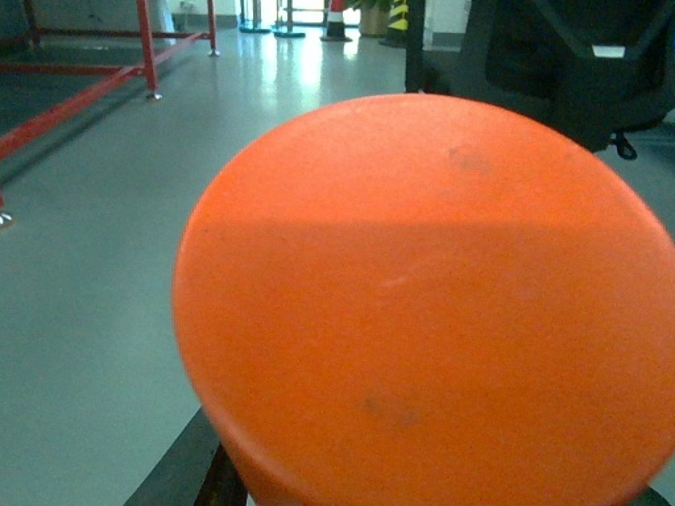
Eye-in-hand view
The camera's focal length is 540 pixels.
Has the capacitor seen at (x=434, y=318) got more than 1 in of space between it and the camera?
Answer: Yes
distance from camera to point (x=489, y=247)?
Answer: 7 cm
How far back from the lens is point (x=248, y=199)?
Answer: 7 cm
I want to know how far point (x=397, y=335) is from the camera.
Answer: 7 cm
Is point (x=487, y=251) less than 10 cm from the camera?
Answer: Yes
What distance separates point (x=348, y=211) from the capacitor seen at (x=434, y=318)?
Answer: 2 cm
